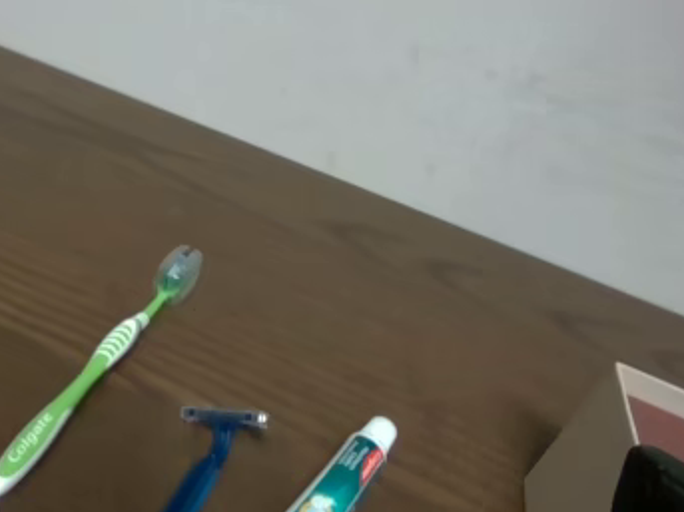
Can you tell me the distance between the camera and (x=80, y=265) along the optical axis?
0.385 m

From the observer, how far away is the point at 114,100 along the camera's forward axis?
1.978 ft

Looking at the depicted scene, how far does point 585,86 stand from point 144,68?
39.5cm

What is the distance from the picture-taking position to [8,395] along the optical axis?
290 millimetres

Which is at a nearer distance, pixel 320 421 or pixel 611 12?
pixel 320 421

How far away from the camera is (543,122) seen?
0.572 metres

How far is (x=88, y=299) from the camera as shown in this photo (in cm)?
36.4

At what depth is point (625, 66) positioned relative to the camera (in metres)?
0.541

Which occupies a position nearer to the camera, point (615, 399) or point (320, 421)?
point (615, 399)

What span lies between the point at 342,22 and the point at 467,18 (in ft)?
0.344

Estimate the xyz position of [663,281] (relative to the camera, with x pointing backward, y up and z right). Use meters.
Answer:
(-0.623, -0.024, 0.297)

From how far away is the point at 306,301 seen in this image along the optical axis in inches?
17.32

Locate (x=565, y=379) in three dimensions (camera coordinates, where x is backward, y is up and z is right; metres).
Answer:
(-0.473, -0.088, 0.158)

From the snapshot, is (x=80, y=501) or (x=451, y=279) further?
(x=451, y=279)

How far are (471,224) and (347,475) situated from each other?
372 mm

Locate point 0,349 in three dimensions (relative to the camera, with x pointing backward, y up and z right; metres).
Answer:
(-0.310, -0.047, -0.170)

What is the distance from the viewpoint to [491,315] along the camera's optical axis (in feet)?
1.684

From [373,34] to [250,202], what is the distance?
0.180 metres

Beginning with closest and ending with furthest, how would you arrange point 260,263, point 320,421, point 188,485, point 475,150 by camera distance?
point 188,485 < point 320,421 < point 260,263 < point 475,150

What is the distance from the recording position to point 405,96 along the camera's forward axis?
57.9cm

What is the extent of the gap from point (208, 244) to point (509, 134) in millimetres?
289

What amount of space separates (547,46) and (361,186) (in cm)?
20.1

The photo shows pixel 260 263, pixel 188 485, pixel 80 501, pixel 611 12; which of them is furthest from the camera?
pixel 611 12
